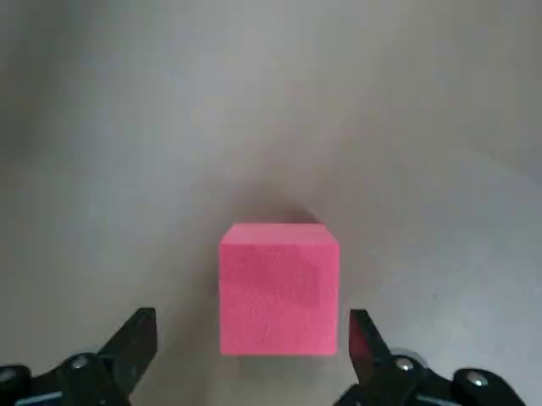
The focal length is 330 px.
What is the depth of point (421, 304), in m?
0.226
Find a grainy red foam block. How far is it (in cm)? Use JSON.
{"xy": [279, 268], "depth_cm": 15.2}
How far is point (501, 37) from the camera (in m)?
0.206
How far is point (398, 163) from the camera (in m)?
0.215
